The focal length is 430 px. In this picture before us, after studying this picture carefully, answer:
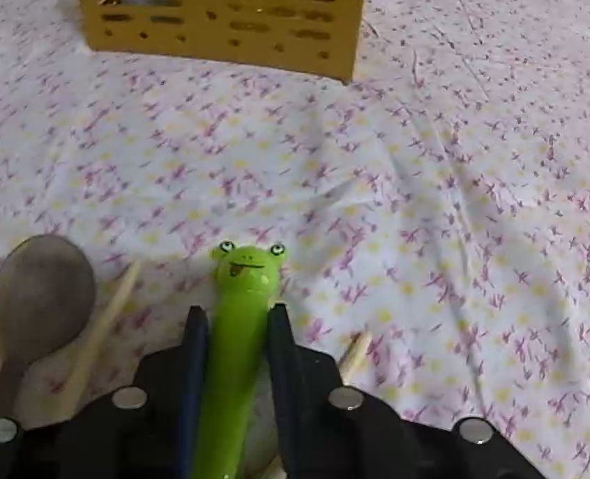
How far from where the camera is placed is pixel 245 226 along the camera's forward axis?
0.151 metres

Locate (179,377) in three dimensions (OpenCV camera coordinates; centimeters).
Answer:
(-2.4, 3.0, 8.8)

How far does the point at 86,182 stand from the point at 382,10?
0.215 metres

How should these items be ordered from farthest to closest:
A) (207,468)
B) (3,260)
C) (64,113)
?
(64,113) > (3,260) > (207,468)

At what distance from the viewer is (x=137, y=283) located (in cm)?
13.5

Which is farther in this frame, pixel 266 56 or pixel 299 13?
pixel 266 56

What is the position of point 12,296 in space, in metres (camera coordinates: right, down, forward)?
(-0.089, 0.020, 0.115)

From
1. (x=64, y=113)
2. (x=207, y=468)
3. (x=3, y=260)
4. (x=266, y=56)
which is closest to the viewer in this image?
(x=207, y=468)

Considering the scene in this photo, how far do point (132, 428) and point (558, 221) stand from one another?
17.9 centimetres

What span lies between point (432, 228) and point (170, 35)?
0.525ft

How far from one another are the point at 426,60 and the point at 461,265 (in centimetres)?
13.2

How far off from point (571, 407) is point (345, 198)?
0.118 metres

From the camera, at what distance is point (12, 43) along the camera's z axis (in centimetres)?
21.0

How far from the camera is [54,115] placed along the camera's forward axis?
175 millimetres

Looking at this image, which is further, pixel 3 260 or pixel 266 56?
pixel 266 56

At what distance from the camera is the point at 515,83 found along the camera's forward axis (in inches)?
8.60

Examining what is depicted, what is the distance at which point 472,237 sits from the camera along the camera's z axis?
0.510 ft

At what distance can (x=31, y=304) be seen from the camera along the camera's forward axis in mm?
116

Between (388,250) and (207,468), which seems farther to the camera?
(388,250)

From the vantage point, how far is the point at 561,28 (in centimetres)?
27.8

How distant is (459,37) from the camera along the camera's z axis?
0.789 ft

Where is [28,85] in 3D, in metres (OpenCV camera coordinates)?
(-0.143, -0.082, 0.188)

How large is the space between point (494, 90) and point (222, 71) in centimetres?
14.9
